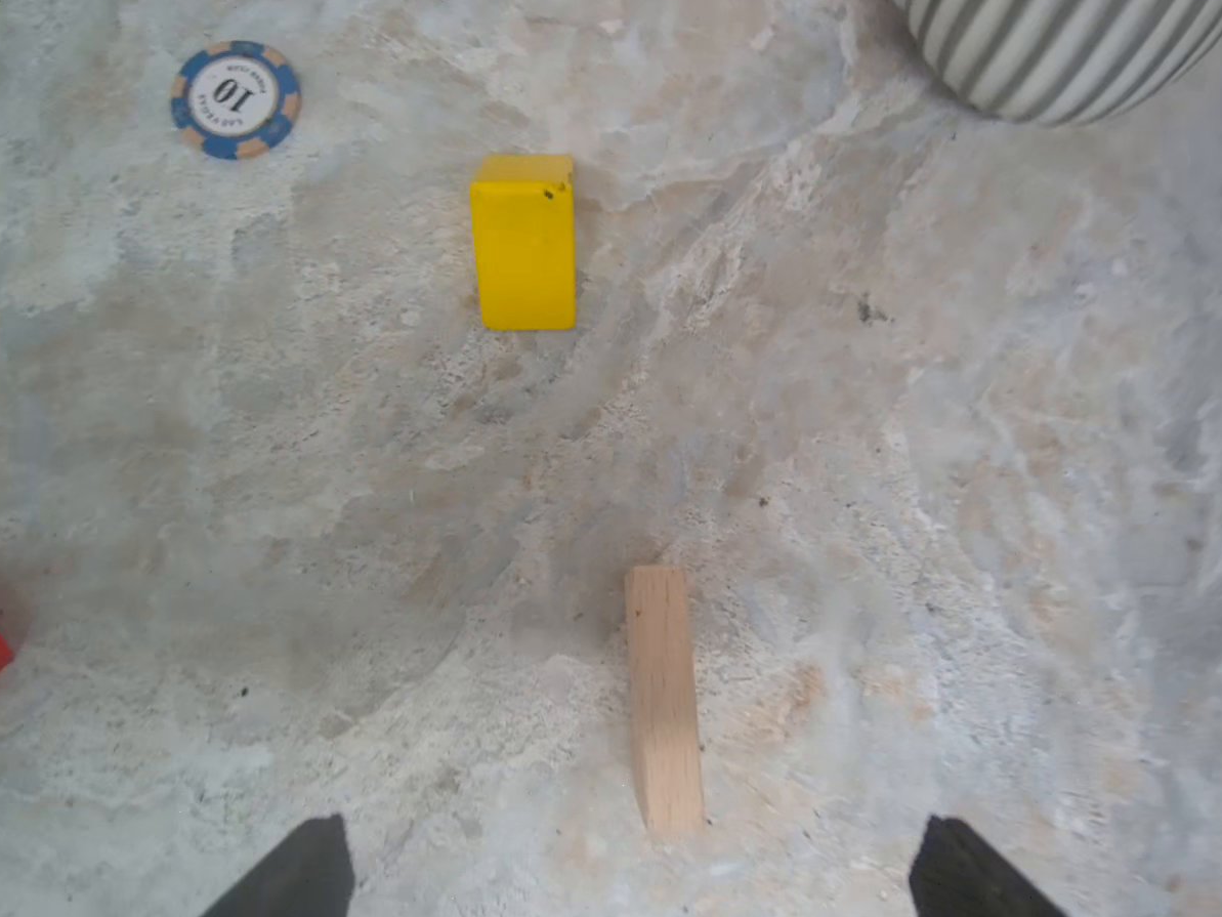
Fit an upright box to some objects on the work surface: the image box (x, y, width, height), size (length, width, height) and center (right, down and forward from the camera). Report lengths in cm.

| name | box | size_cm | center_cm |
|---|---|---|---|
| yellow block | [470, 156, 106, 174] | [4.7, 3.0, 2.9] | [-2.6, -6.3, 21.1] |

